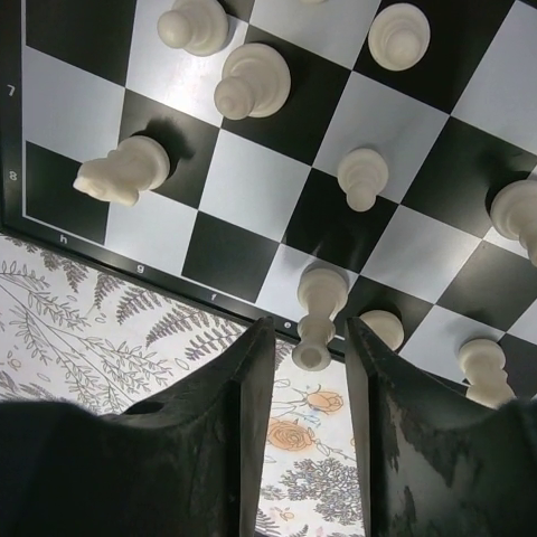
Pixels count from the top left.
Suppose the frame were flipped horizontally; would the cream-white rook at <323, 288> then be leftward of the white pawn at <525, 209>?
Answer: no
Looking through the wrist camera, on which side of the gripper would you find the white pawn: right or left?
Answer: right
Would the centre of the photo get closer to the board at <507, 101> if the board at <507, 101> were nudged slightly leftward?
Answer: yes
